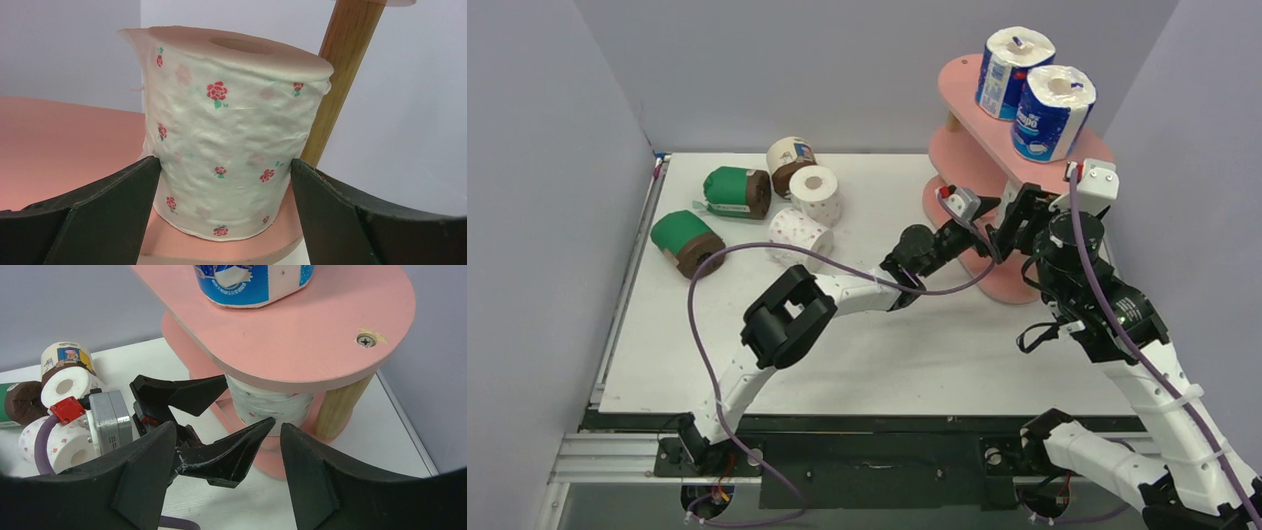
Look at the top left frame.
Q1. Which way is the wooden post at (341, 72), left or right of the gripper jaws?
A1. Right!

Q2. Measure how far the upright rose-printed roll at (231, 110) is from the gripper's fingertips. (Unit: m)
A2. About 0.050 meters from the upright rose-printed roll at (231, 110).

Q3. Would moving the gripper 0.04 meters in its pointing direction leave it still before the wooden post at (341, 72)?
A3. yes

